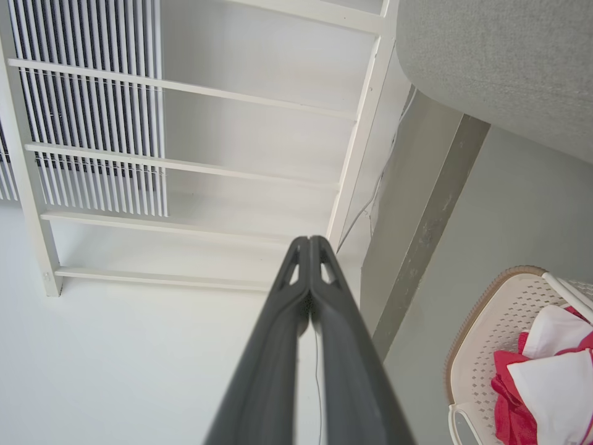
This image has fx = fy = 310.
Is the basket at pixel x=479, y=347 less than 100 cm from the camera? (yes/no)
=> yes
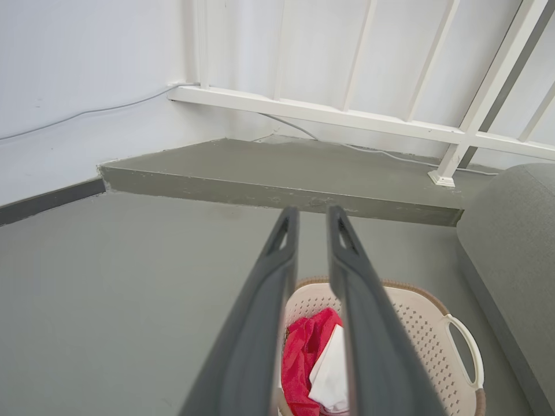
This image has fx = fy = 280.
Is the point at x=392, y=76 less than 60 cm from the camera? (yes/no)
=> no
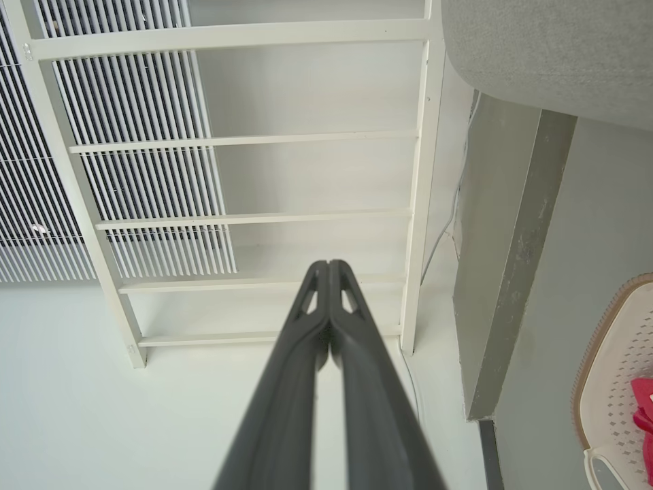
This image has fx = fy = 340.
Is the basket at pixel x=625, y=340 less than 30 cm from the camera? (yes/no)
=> no
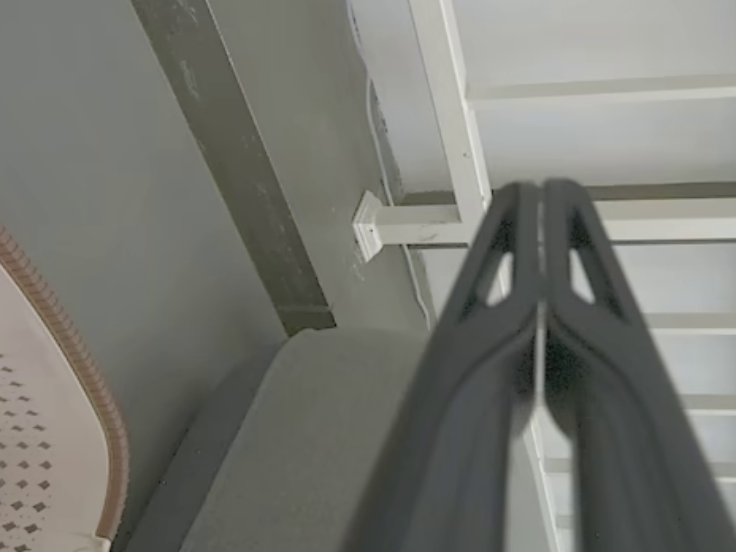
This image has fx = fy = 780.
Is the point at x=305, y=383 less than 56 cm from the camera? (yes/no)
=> no
